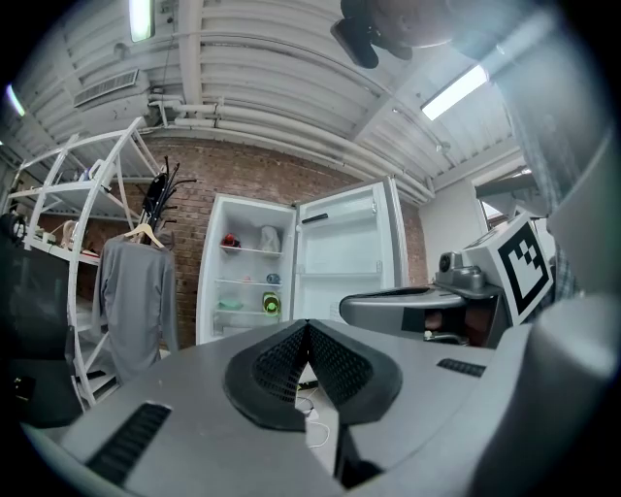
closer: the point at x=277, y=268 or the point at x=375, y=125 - the point at x=277, y=268
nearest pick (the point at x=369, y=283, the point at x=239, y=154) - the point at x=369, y=283
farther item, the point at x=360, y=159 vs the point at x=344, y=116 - the point at x=360, y=159
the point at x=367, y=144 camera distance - 1.62 m
